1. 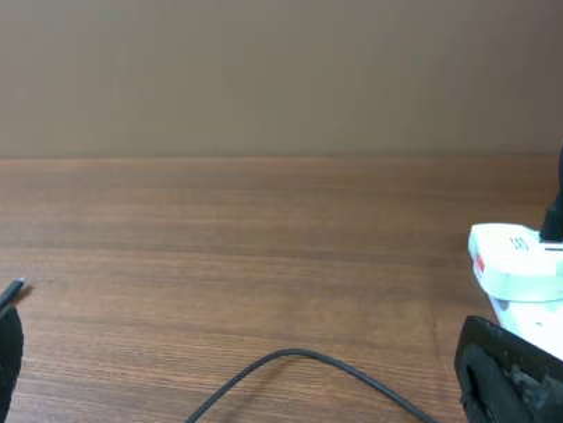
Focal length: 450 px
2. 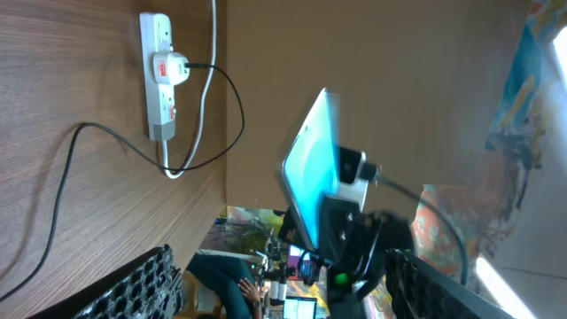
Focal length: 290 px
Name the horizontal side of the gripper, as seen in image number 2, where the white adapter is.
left
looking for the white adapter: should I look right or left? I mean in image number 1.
right
